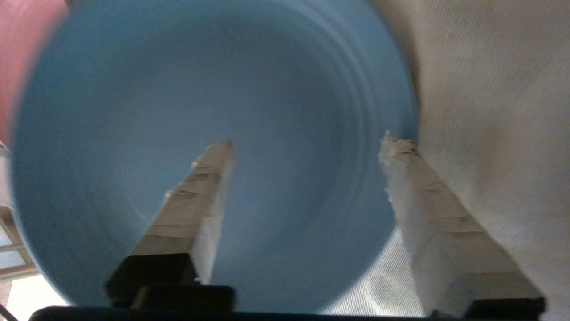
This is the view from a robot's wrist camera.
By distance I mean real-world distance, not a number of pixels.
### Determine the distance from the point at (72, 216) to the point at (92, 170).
0.030 m

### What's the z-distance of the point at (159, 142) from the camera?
0.173 m

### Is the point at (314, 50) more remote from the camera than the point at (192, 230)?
yep

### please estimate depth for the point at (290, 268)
0.168 m

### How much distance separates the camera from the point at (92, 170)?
0.170 m

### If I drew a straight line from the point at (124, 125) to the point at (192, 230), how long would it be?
0.120 m

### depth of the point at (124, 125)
0.171 m

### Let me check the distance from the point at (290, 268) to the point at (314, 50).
0.131 m

